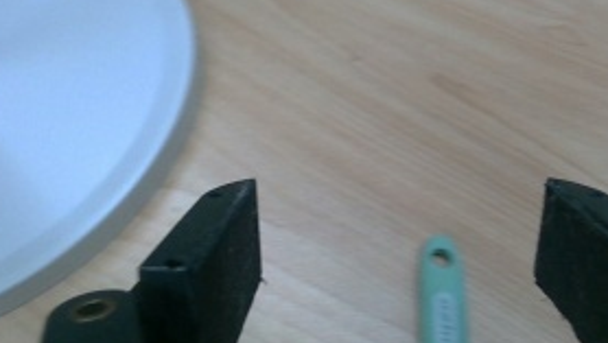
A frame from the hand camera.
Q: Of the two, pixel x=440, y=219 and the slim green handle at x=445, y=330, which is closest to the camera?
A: slim green handle at x=445, y=330
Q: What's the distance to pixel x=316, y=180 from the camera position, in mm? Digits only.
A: 183
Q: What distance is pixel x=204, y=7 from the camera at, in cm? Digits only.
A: 23.2
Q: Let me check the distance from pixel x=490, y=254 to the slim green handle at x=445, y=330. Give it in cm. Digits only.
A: 3.4
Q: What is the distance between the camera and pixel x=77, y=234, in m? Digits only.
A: 0.169
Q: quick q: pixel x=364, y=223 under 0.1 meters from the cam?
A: No
